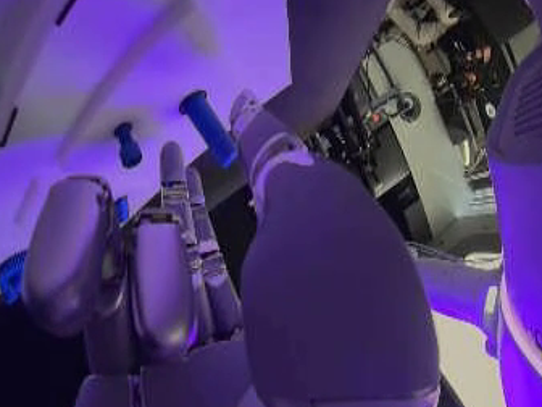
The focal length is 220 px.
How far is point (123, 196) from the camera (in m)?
0.20
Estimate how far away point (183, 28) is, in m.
0.09
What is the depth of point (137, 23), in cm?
7.3
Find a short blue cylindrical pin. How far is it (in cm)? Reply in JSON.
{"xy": [195, 105], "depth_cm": 13.5}
